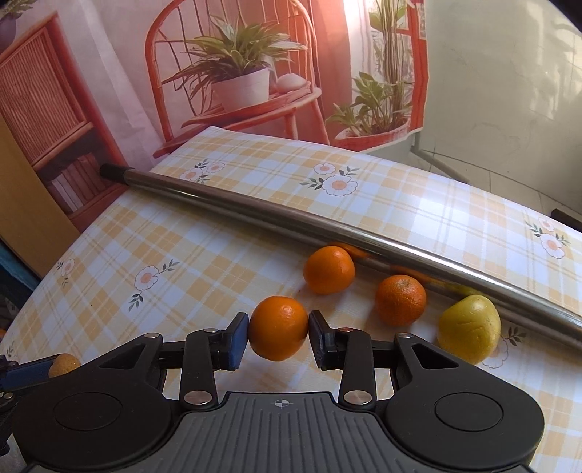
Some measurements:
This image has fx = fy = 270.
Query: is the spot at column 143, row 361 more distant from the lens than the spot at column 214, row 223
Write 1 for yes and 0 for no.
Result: 0
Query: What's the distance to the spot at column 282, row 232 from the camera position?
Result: 24.4 centimetres
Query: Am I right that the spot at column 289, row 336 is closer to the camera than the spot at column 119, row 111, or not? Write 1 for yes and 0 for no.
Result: 1
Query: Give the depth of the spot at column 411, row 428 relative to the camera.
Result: 4.4 centimetres
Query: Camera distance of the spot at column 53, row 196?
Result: 46.3 centimetres
